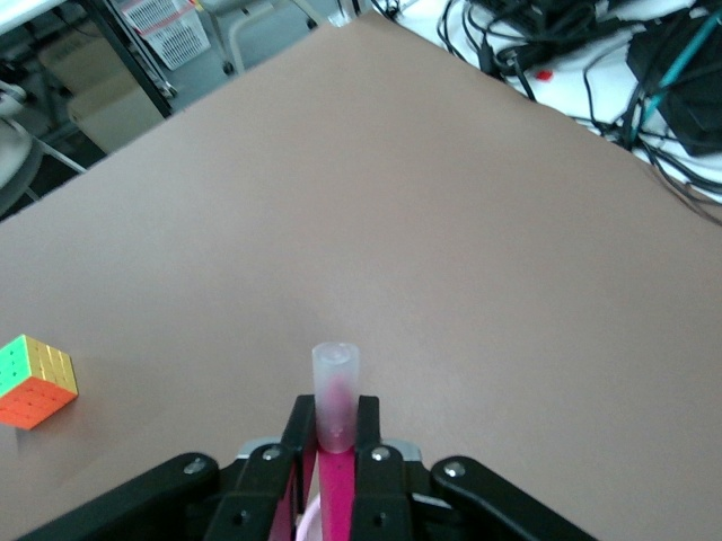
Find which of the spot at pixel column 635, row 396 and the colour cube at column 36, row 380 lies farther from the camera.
colour cube at column 36, row 380
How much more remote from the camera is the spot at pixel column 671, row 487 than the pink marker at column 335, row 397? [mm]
149
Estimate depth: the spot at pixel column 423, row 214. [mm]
475
